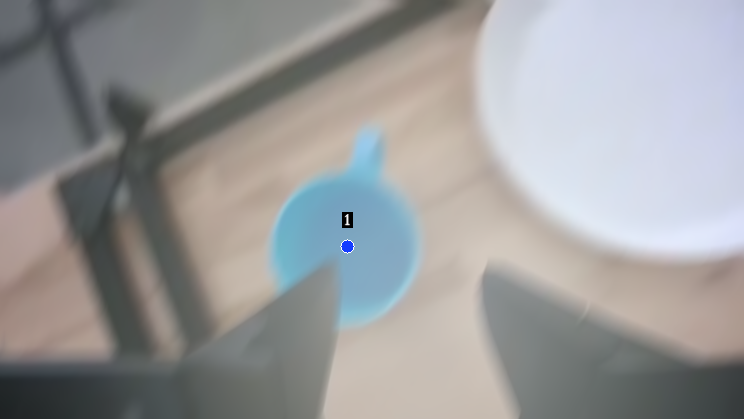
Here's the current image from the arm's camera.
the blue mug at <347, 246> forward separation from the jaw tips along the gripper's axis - 6.8 inches
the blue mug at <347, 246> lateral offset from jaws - left 1.3 inches
